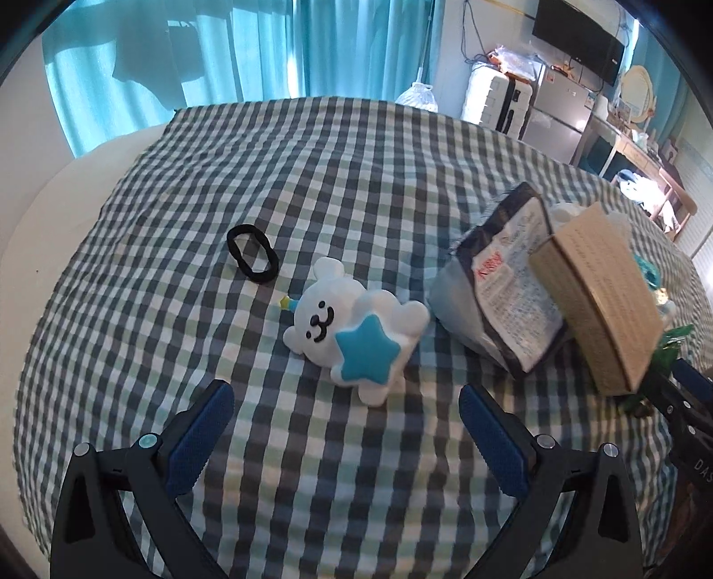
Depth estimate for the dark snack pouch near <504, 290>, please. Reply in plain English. The dark snack pouch near <504, 290> sits 12.4 cm from the camera.
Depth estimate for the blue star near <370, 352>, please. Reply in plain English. The blue star near <370, 352> sits 10.9 cm from the camera.
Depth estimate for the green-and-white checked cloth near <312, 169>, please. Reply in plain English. The green-and-white checked cloth near <312, 169> sits 21.0 cm from the camera.
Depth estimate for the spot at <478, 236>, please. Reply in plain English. The spot at <478, 236> sits 12.4 cm from the camera.
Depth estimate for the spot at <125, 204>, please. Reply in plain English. The spot at <125, 204> sits 20.3 cm from the camera.
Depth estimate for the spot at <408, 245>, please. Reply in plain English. The spot at <408, 245> sits 18.6 cm from the camera.
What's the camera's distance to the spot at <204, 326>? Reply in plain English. The distance from the camera to the spot at <204, 326> is 15.3 cm.
